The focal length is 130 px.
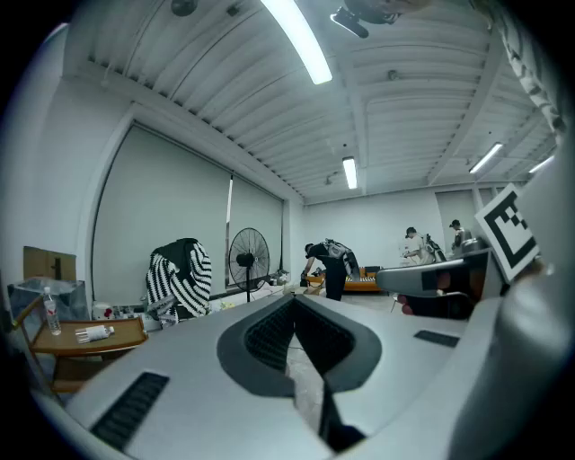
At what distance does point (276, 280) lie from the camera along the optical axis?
287.9 cm

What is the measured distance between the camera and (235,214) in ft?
7.473

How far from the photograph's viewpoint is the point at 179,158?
1.422 m

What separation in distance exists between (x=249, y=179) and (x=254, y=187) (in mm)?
221

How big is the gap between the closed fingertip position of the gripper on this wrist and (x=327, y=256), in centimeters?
177.9

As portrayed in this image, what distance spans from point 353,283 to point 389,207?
2.211 meters

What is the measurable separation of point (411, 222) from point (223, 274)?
4.287m

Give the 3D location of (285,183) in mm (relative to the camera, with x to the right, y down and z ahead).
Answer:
(-90, -1173, 3370)

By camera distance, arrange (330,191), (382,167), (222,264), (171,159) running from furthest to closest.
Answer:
(330,191) > (382,167) > (222,264) > (171,159)

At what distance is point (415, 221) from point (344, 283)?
2.736 meters

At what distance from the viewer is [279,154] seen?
2341 millimetres

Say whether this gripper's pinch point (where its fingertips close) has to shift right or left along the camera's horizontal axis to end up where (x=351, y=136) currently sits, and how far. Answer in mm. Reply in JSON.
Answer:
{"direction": "right", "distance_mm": 996}

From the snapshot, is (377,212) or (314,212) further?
(314,212)

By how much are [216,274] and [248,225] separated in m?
1.079

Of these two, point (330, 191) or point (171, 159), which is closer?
point (171, 159)

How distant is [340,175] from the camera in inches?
117.57

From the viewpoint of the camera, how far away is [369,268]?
3.074 metres

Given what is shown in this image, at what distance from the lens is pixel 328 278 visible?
1794 millimetres

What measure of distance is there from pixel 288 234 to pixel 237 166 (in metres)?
2.002

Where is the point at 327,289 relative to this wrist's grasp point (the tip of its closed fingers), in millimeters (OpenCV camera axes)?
(540, 804, 1681)

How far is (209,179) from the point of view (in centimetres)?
185.7

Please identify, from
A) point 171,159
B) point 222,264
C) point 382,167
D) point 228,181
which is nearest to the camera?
point 171,159

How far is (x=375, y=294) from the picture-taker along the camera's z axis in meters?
2.502

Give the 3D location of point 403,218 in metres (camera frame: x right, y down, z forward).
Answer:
(2.940, -0.272, 2.855)

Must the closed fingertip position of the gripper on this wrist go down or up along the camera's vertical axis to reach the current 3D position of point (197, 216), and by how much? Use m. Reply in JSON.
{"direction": "up", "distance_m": 0.225}

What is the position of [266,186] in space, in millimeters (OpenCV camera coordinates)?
(-502, -966, 2939)

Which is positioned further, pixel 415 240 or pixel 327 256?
pixel 415 240
